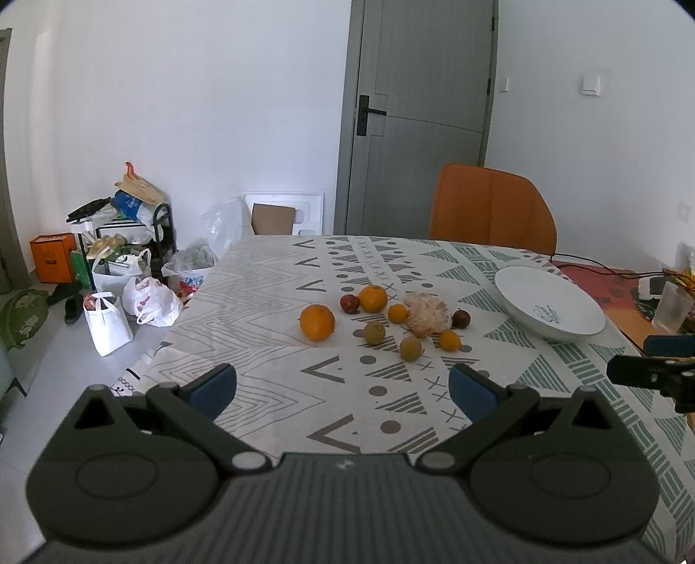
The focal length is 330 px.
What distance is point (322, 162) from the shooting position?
1.736 metres

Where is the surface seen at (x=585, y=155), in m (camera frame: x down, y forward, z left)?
(-0.545, 0.952, -0.977)

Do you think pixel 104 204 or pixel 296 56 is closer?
pixel 296 56

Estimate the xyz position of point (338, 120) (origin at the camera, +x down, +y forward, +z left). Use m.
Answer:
(-0.944, 1.623, 0.033)

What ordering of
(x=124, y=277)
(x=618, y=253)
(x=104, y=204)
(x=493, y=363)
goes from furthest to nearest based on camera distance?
(x=104, y=204)
(x=124, y=277)
(x=618, y=253)
(x=493, y=363)

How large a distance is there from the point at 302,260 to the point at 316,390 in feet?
0.986

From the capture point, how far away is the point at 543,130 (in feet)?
3.919

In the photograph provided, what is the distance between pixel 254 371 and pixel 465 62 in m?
2.011

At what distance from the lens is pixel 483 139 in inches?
67.32

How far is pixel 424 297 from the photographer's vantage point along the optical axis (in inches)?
17.95

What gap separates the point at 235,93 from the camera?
58.23 inches

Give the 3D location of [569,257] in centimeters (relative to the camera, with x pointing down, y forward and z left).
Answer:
(-9.6, 77.4, -65.7)

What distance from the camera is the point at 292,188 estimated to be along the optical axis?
1.789 m

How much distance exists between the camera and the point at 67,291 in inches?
63.74

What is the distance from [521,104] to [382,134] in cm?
81.6

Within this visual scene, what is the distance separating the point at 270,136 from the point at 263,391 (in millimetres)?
1674

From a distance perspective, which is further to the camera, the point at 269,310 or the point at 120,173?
the point at 120,173

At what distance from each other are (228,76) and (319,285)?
162.4cm

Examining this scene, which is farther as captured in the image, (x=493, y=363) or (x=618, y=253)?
(x=618, y=253)

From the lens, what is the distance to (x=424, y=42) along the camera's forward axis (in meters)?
1.401

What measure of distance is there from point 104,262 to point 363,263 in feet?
5.412

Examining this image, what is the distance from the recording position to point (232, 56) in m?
1.364

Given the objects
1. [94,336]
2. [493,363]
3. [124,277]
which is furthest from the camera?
[124,277]
